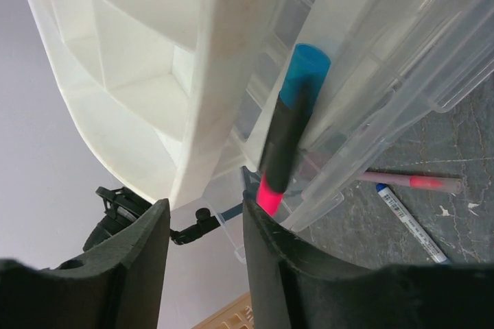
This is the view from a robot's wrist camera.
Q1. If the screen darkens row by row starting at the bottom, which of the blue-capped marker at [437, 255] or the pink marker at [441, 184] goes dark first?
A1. the blue-capped marker

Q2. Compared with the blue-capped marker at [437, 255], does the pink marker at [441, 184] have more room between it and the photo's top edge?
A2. no

